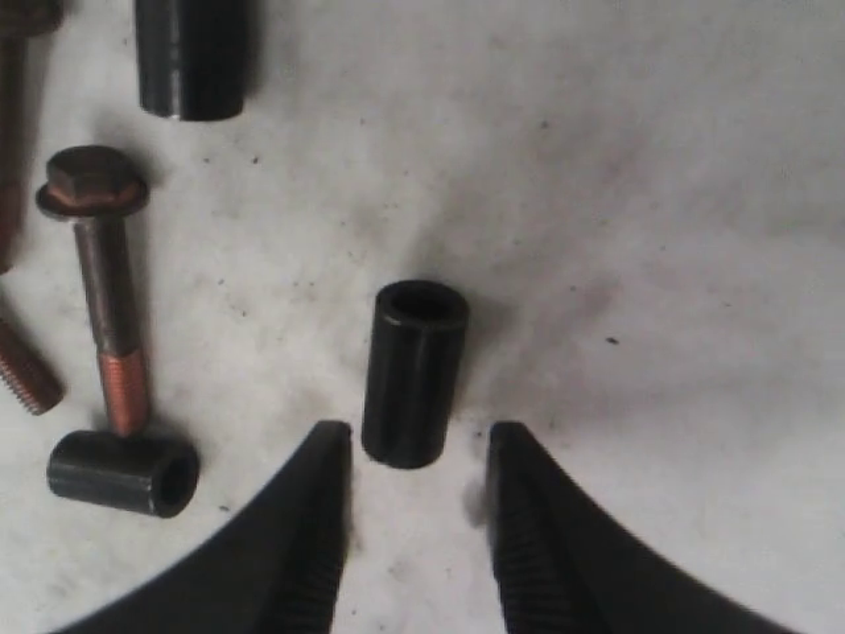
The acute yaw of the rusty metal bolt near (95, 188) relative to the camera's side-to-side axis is 76 deg.
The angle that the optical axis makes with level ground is 58 deg.
